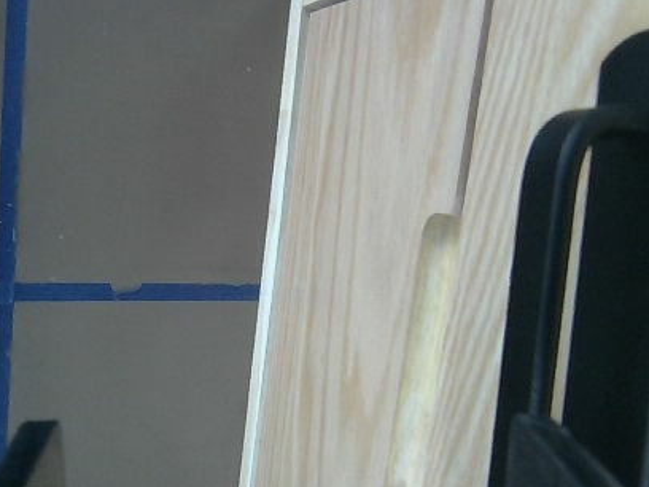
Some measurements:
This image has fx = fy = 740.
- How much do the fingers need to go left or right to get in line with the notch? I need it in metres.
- 0.060 metres right
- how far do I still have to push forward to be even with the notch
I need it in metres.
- 0.122 metres
